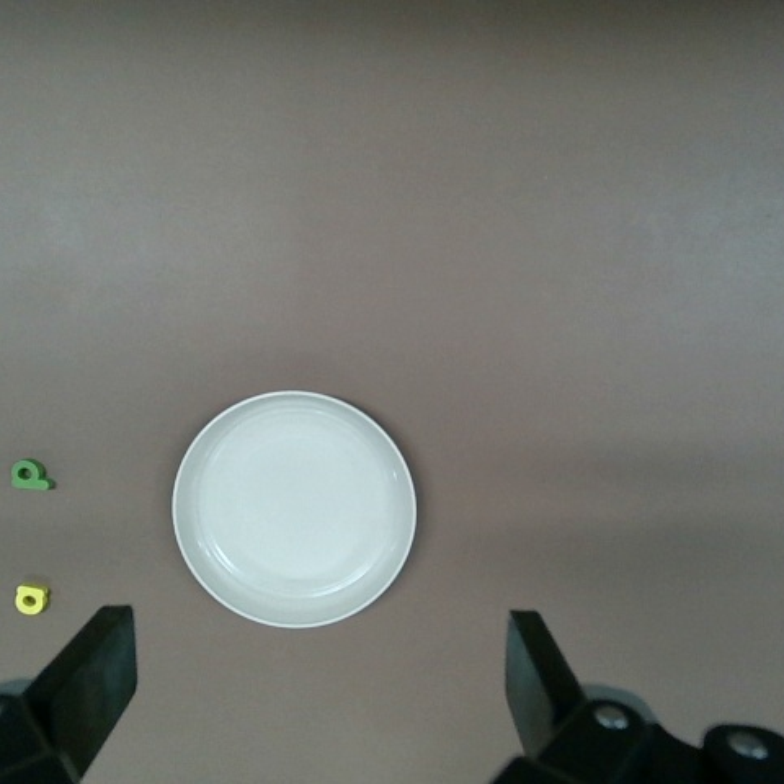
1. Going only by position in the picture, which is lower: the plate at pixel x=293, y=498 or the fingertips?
In the picture, the fingertips appear lower than the plate at pixel x=293, y=498.
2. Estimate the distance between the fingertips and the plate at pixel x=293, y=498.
The gap is 37.3 cm.
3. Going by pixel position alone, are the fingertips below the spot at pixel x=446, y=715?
No.
